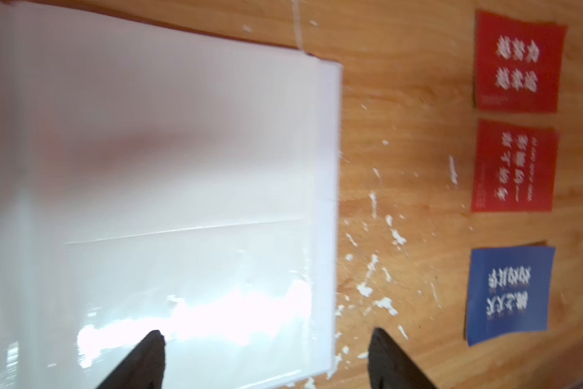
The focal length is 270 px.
Input: Which way is the blue card seen at (510,271), left or right of the gripper jaws?
Output: Right
Input: tell me up or down in the wrist image to point at the sleeved red card seen at (518,52)
Output: Up
Input: Quick one: depth of the sleeved red card seen at (518,52)?
Output: ~0.305 metres
Input: Left or right of the claw is the sleeved red card seen at (518,52)?
Output: Right
Input: How far must you still advance to be level with the blue card seen at (510,271)?
Output: ~0.190 metres
